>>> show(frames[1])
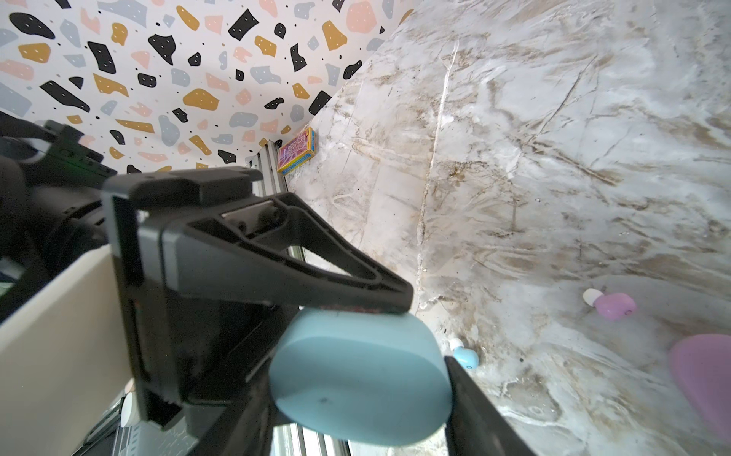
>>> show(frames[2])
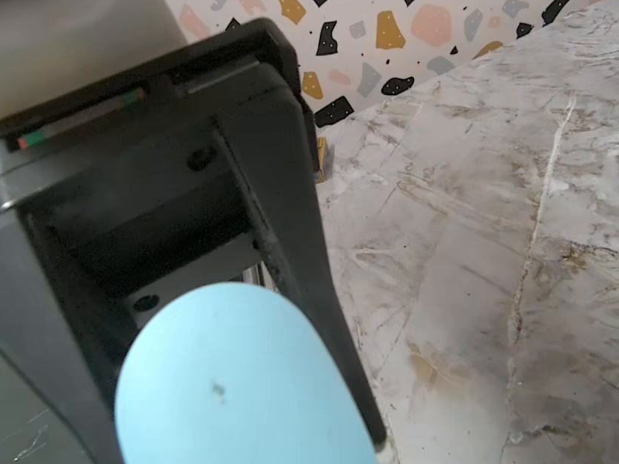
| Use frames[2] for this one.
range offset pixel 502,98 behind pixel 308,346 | 0.456 meters |
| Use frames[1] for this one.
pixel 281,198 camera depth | 0.139 meters |
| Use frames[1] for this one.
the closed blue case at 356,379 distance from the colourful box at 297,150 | 0.469 meters |
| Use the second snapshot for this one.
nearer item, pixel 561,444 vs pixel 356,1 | Pixel 561,444 |
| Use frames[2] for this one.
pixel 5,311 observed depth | 0.108 meters |
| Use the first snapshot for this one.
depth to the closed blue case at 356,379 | 0.079 meters |
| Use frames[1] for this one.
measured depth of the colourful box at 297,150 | 0.496 meters |
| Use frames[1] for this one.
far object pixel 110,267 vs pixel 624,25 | Pixel 624,25 |
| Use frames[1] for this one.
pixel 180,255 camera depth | 0.081 meters |
